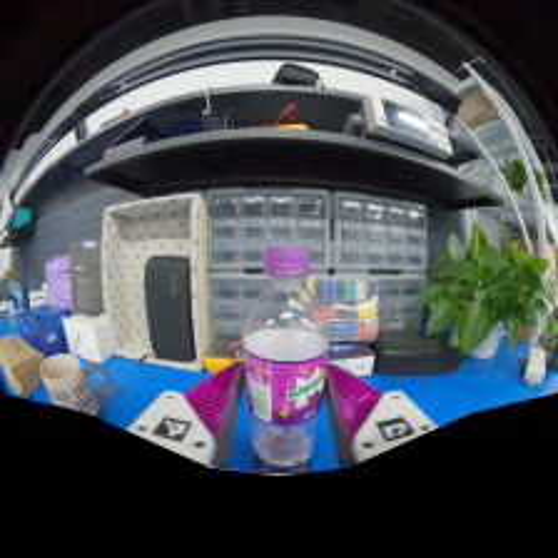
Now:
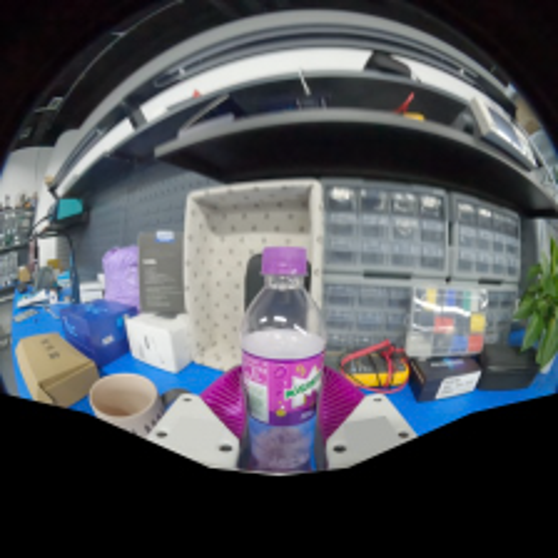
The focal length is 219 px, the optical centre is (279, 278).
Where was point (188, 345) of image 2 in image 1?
[108, 339]
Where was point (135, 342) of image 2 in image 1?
[71, 339]
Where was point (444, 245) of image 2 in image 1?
[324, 240]
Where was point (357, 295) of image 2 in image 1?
[240, 289]
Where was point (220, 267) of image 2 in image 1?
[130, 270]
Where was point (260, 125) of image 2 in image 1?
[156, 149]
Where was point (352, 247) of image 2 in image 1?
[233, 248]
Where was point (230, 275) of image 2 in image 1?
[137, 277]
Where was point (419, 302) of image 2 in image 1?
hidden
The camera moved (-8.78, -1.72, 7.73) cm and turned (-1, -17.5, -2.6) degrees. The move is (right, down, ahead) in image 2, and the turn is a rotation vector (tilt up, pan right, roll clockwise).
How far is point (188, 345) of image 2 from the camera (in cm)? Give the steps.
Match in image 1: (108, 339)
Lens distortion: too large to triangulate
Estimated depth ~ 40.6 cm
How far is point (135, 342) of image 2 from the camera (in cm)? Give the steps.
Match in image 1: (71, 339)
Lens distortion: too large to triangulate
Estimated depth ~ 38.1 cm
